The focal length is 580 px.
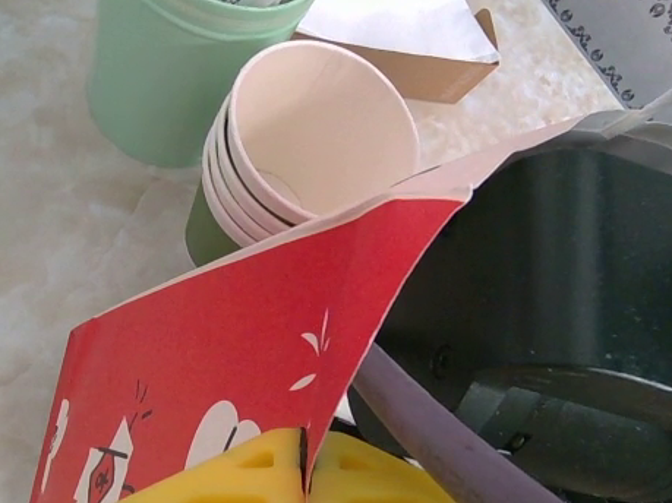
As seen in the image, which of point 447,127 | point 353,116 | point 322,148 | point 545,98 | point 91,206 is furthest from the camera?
point 545,98

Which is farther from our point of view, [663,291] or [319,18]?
[319,18]

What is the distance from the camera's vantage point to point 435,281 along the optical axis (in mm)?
110

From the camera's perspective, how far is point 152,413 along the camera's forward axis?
14.6 cm

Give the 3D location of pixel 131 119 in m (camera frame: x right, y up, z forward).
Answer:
(-0.121, 0.078, 0.334)

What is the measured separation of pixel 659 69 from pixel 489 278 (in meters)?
0.690

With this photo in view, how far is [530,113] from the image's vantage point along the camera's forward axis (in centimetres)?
55.5

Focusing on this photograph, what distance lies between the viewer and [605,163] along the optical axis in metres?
0.091

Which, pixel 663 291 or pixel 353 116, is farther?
pixel 353 116

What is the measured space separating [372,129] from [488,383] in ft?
0.659

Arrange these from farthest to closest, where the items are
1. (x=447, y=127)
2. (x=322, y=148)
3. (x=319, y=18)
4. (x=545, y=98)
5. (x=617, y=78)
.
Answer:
(x=617, y=78), (x=545, y=98), (x=447, y=127), (x=319, y=18), (x=322, y=148)

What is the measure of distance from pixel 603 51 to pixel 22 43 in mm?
622

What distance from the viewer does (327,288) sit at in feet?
0.337

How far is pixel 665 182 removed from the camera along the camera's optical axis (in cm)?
9.5

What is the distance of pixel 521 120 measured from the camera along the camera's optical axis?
21.53 inches

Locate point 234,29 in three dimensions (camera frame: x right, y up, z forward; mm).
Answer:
(-46, 101, 259)

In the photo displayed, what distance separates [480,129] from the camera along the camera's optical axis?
51.9cm

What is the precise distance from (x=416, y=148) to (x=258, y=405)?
0.175m

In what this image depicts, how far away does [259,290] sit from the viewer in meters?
0.122

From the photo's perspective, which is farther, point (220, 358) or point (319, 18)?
point (319, 18)

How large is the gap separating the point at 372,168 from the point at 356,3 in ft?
0.721

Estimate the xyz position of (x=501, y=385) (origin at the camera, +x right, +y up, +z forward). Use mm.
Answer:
(26, -21, 93)

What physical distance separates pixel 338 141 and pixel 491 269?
20.6cm
